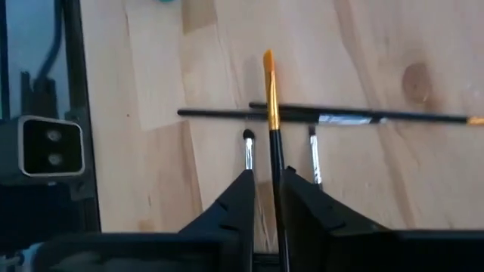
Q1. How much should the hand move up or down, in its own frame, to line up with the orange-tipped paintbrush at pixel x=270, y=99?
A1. 2.1 cm up

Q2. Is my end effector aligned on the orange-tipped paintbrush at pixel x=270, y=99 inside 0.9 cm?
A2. no

